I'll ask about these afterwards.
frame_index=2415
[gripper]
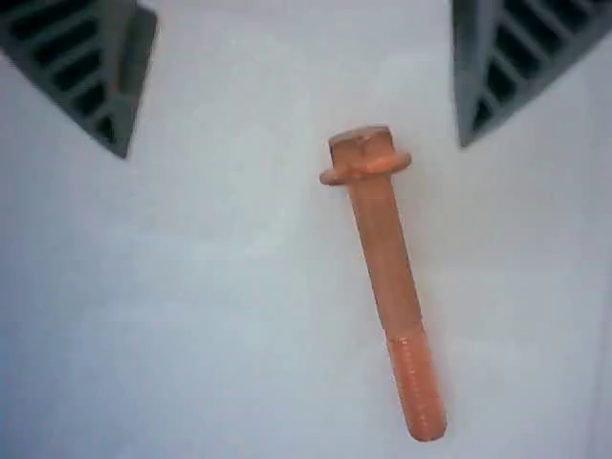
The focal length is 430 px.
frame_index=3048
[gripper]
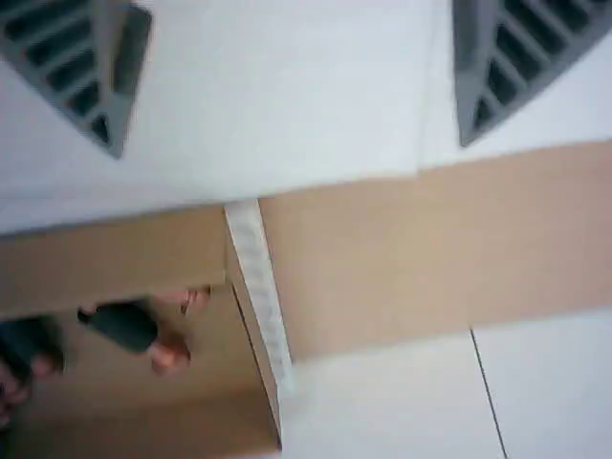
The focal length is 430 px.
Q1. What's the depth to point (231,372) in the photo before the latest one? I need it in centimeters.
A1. 20.0

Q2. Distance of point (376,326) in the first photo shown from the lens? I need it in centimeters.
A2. 20.6

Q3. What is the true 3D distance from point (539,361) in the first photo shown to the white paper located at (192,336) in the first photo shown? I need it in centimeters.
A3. 16.4

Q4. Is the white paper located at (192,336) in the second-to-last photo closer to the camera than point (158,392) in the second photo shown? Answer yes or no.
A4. Yes

